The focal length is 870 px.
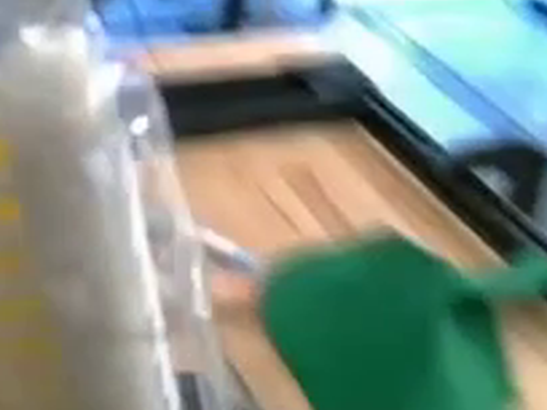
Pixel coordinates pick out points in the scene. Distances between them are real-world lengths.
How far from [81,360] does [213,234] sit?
476 mm

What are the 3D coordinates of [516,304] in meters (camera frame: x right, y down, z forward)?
(0.137, 0.059, 0.544)

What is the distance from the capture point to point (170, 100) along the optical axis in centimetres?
69.2

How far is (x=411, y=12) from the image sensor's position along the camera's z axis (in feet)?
11.964

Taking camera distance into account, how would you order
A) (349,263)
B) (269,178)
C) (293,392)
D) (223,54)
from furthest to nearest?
(223,54)
(269,178)
(349,263)
(293,392)

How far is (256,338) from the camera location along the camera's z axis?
48.4cm

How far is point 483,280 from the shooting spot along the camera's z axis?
0.495 meters

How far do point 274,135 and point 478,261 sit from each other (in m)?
0.191

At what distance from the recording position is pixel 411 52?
3.300 meters

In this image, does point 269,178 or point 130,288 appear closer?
point 130,288

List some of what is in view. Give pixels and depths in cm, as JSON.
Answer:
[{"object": "wrapped toothbrush", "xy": [49, 271], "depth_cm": 7.5}]

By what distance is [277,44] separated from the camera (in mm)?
810

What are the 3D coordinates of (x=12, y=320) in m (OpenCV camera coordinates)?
(-0.024, 0.010, 0.076)

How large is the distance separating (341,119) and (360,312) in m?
0.286

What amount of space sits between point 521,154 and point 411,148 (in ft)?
0.240

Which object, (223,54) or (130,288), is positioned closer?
(130,288)

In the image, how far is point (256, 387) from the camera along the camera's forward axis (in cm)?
45.2

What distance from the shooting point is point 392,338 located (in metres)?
0.441
